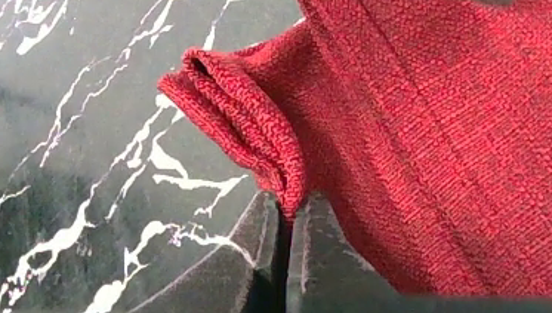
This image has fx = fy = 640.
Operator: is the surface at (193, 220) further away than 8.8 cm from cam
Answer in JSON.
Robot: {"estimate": true}
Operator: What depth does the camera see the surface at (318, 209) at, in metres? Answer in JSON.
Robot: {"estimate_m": 0.129}
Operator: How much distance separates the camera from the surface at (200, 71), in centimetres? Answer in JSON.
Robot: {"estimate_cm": 15.4}
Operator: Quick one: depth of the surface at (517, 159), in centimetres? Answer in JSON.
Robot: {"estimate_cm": 12.4}
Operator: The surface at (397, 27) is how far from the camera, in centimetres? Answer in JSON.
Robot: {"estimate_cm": 14.4}
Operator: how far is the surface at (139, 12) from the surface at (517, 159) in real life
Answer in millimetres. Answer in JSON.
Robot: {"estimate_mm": 162}
